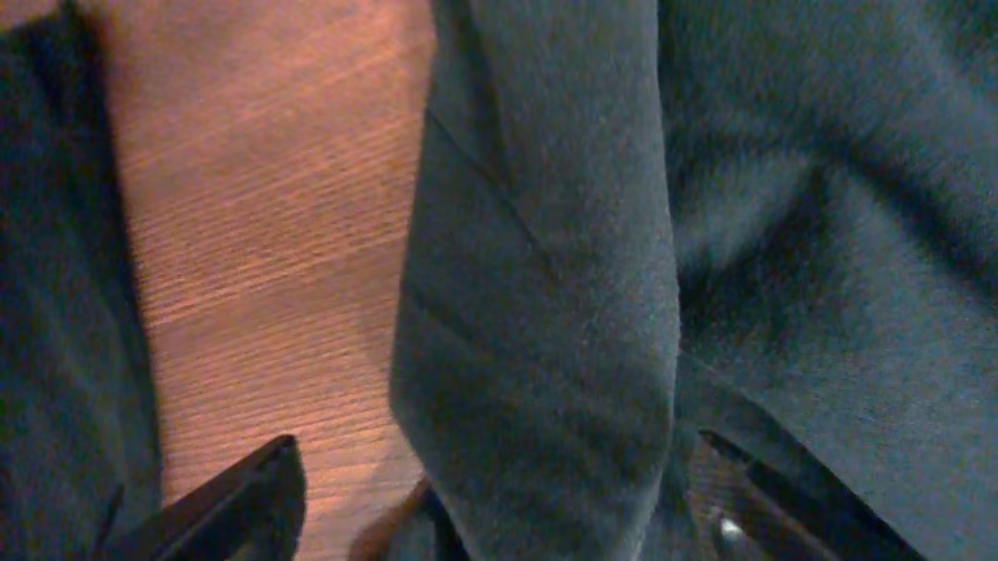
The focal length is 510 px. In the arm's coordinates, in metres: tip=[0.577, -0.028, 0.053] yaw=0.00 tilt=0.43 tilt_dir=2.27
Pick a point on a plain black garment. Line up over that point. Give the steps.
Plain black garment: pixel (708, 184)
Where the gripper would land: (547, 379)
Offset right in the picture ≈ 0.040 m
Offset up in the picture ≈ 0.054 m
Picture right, in the arm's axes = (cos(yaw), sin(yaw)) = (cos(0.00), sin(0.00)) = (1.000, 0.000)
Picture up, in the arm's axes = (-sin(yaw), cos(yaw)) = (0.000, 1.000)
Move = offset right × picture right + offset up × picture up = 0.040 × (1.000, 0.000) + 0.054 × (0.000, 1.000) = (0.040, 0.054) m
Goal = tip + move = (0.577, -0.028) + (0.040, 0.054) = (0.617, 0.026) m
Distance to move = √(0.040² + 0.054²) = 0.067 m
Lined up already (within 0.02 m)? 0.067 ≥ 0.02, so no
